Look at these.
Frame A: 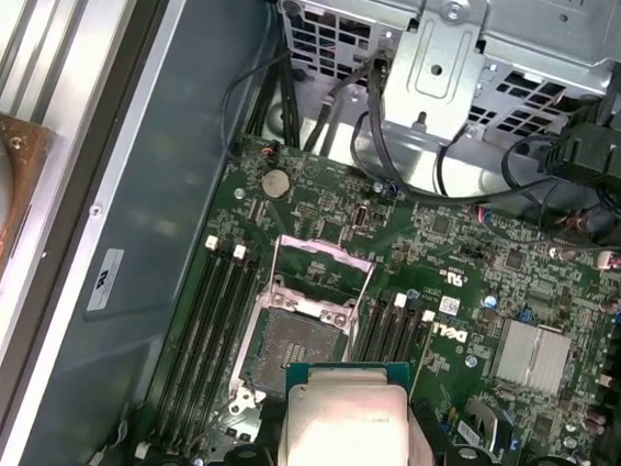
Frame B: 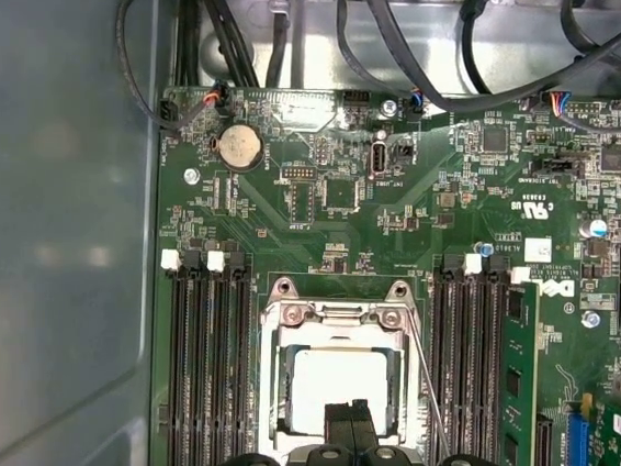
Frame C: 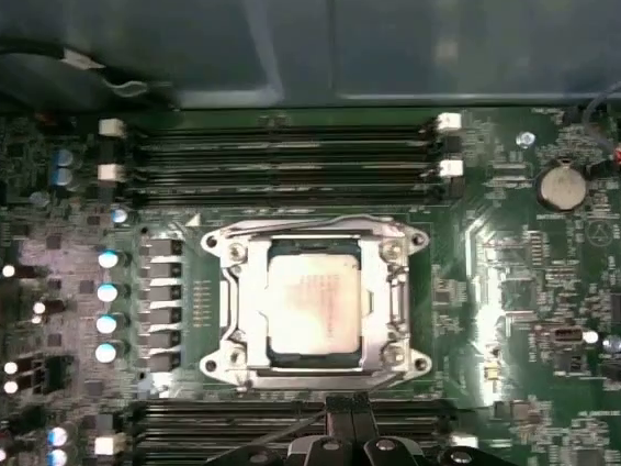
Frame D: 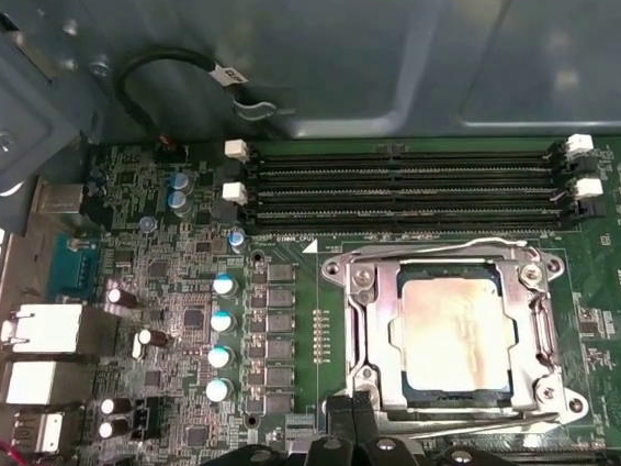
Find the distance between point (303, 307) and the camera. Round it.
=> 0.18 metres
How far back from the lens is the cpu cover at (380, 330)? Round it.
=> 0.17 metres
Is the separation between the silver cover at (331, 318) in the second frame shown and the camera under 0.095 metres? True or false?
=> false
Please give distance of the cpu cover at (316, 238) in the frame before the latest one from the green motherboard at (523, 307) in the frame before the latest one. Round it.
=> 0.10 metres
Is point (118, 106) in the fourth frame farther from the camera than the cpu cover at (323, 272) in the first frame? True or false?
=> false
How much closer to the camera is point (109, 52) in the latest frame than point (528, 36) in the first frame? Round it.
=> 0.09 metres
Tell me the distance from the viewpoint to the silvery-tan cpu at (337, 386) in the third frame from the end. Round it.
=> 0.20 metres
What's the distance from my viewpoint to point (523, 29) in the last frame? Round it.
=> 0.14 metres
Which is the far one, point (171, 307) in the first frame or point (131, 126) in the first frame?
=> point (171, 307) in the first frame
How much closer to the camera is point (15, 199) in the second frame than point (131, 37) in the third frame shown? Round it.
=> 0.04 metres
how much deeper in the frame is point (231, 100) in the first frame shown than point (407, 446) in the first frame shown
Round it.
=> 0.15 metres
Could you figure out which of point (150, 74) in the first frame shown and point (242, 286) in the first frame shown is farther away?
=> point (242, 286) in the first frame shown
